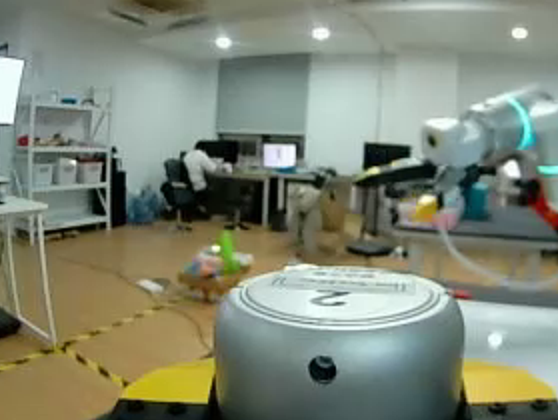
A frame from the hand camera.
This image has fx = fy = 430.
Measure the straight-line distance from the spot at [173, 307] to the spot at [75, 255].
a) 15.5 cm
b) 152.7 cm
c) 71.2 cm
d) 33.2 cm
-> b
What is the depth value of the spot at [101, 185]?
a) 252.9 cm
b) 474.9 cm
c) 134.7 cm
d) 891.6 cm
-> b
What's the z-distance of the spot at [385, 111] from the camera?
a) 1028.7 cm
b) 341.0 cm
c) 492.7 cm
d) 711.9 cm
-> c
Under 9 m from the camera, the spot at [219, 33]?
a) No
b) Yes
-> b
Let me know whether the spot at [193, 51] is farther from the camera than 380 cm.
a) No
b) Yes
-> b
